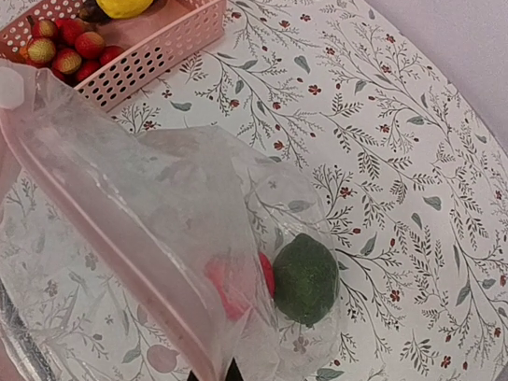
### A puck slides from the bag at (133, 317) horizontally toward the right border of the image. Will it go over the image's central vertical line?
yes

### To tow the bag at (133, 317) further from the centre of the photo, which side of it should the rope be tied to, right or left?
left

